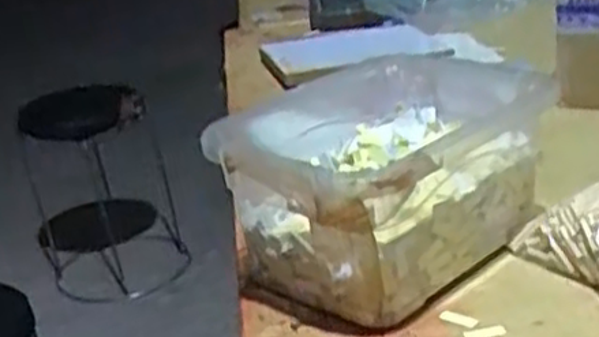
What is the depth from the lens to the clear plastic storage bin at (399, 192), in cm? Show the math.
Opposite edges: (202, 152), (538, 152)
Real span across the line of sight: about 26.5 cm
Span in the image = 538 - 202 = 336 px
Focal length: about 890 px
Depth = focal length * real span / span in the image = 890 * 26.5 / 336 = 70.2 cm
